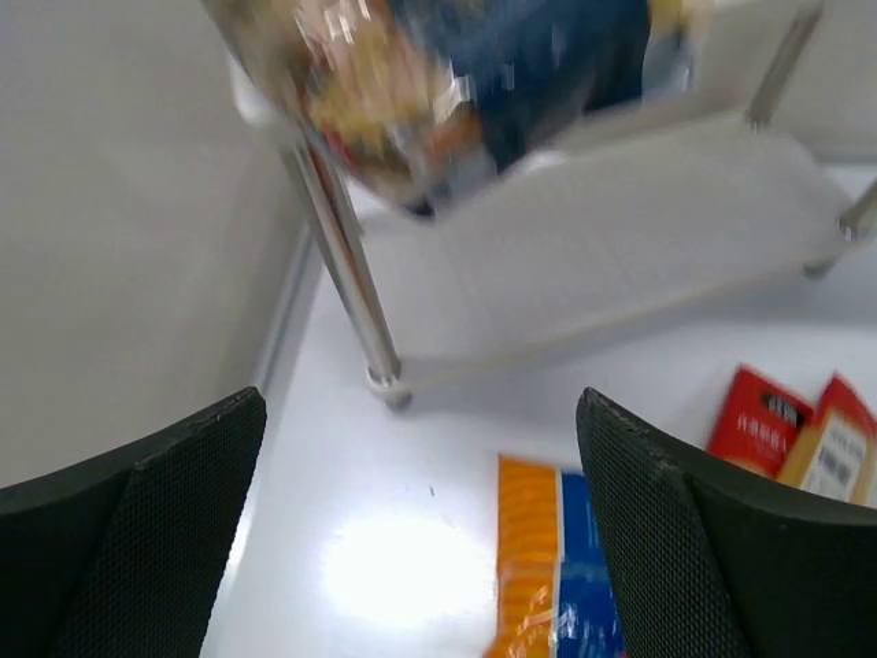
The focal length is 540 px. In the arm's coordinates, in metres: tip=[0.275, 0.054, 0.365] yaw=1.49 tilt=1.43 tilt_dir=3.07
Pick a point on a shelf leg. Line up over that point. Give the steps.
Shelf leg: pixel (336, 232)
Going straight down, the gripper lands at: (458, 573)
Gap right in the picture ≈ -0.056 m
Gap up in the picture ≈ 0.140 m
Picture right, in the arm's axes = (cos(yaw), sin(yaw)) = (cos(1.49), sin(1.49)) = (0.081, 0.997)
Picture up, in the arm's axes = (-sin(yaw), cos(yaw)) = (-0.997, 0.081)
Move = gap right × picture right + gap up × picture up = -0.056 × (0.081, 0.997) + 0.140 × (-0.997, 0.081) = (-0.144, -0.044) m
Target = tip + move = (0.275, 0.054) + (-0.144, -0.044) = (0.131, 0.010) m
Distance to move = √((-0.144)² + (-0.044)²) = 0.151 m
Lined up already (within 0.02 m)? 0.151 ≥ 0.02, so no
